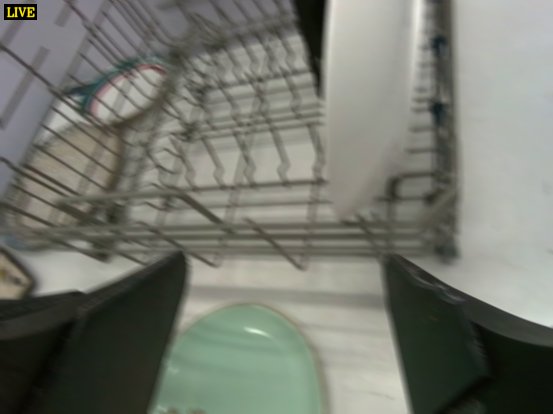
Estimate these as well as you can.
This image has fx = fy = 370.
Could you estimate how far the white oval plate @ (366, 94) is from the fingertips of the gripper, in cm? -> 7.8 cm
